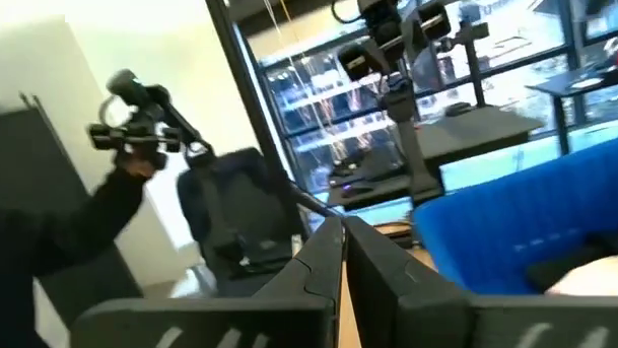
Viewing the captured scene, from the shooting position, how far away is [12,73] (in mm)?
2738

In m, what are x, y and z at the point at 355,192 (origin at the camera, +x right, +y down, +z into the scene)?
(0.176, 0.069, 1.243)

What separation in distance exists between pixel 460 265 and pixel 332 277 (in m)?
0.655

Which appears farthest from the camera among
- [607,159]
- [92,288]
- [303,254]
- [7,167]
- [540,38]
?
[540,38]

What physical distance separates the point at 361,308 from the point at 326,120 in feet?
13.516

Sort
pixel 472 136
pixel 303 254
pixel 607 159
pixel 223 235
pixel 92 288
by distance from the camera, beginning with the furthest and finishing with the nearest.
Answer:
1. pixel 92 288
2. pixel 472 136
3. pixel 223 235
4. pixel 607 159
5. pixel 303 254

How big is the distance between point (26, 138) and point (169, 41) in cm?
164.3

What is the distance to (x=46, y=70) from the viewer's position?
2.701 metres

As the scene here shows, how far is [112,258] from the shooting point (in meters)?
2.225

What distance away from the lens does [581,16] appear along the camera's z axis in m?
3.263

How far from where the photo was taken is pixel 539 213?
60.8 centimetres

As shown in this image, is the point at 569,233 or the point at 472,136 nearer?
the point at 569,233

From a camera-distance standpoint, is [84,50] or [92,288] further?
[84,50]

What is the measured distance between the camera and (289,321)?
3.5 cm

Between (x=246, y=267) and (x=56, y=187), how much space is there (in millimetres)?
1615

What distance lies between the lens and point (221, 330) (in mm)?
36

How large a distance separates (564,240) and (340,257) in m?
0.725

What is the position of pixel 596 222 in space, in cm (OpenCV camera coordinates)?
(53.6, 9.1, 60.1)

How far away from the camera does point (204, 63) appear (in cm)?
320.9

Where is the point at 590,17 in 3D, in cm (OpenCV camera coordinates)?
(284.0, -158.0, 325.6)

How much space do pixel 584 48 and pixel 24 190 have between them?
491.1 cm

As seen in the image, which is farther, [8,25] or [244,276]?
[8,25]

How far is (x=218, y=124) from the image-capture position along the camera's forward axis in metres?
3.432
